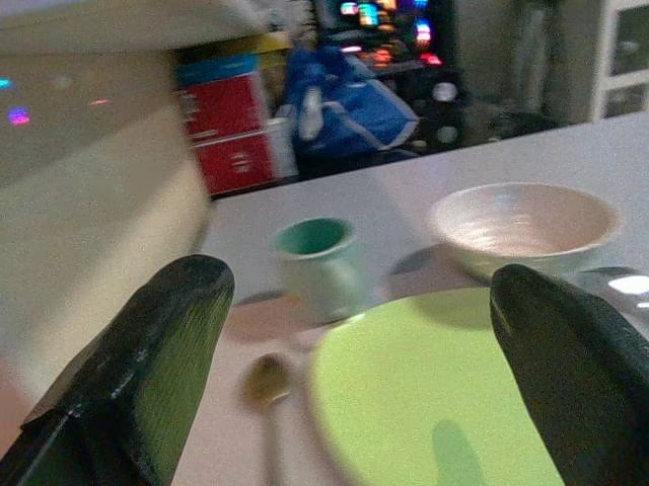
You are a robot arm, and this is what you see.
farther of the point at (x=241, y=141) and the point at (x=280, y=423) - the point at (x=241, y=141)
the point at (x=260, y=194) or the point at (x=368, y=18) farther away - the point at (x=368, y=18)
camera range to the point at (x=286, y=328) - 0.38 meters
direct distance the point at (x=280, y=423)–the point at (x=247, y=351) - 0.09 meters
